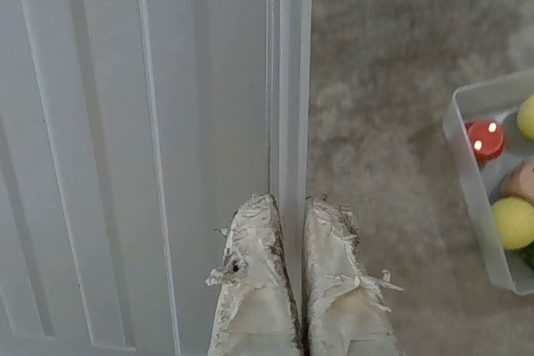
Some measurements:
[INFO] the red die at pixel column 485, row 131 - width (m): 0.044
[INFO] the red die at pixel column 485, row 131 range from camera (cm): 57.0
